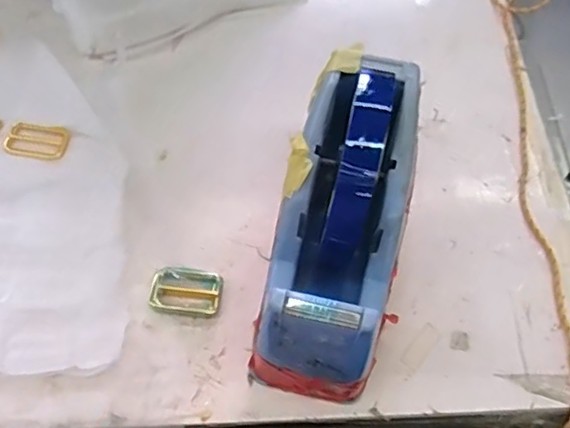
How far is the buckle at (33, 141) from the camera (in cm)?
46.1
